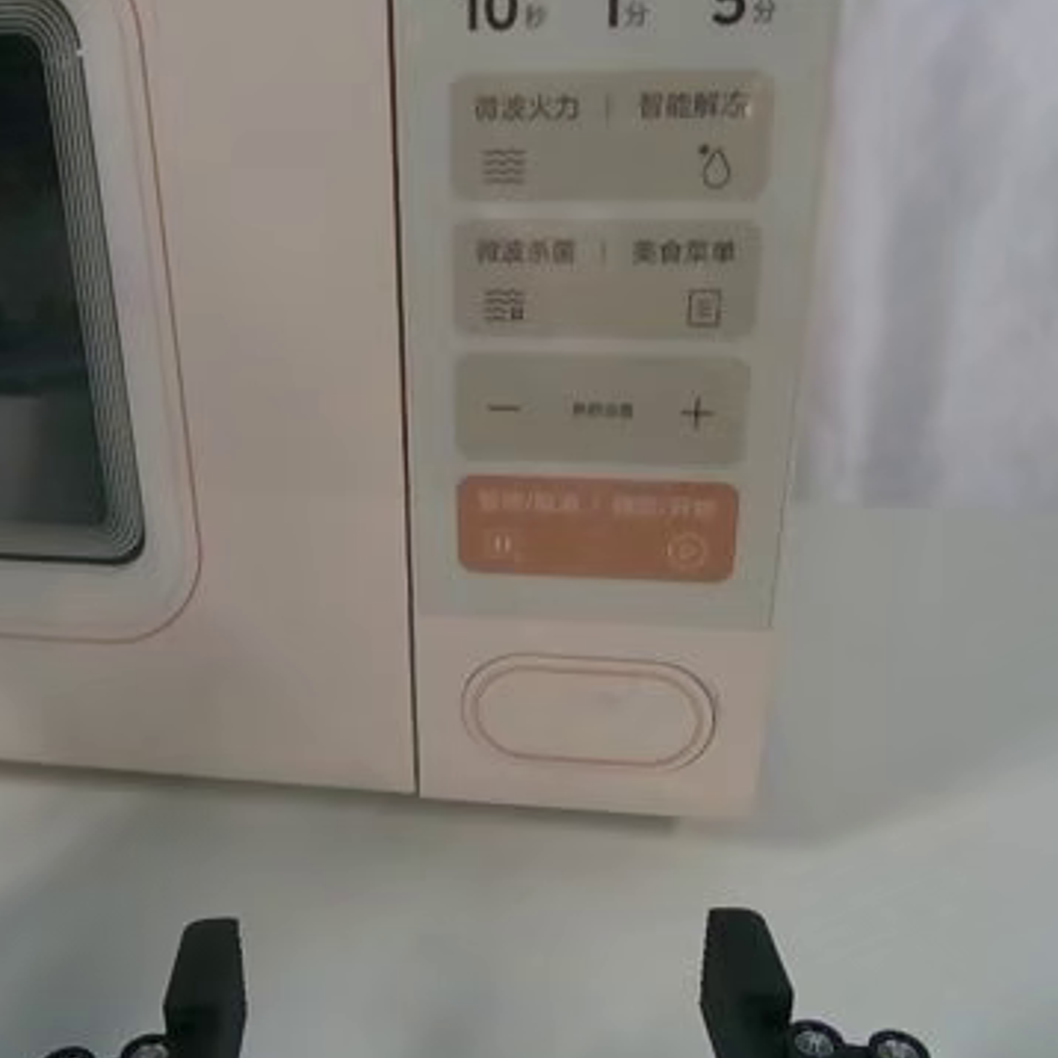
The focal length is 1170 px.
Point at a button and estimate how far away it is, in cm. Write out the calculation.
Location: (533, 704)
Edge pixels: (465, 702), (713, 721)
Span in the image = √((713 - 465)² + (721 - 702)²) = 249 px
Physical span ≈ 5.6 cm
Distance from the camera = focal length × physical span / span in the image = 1170 × 5.6 / 249 = 26.3 cm
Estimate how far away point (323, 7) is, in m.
0.213
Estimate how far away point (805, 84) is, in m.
0.204
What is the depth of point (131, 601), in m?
0.277
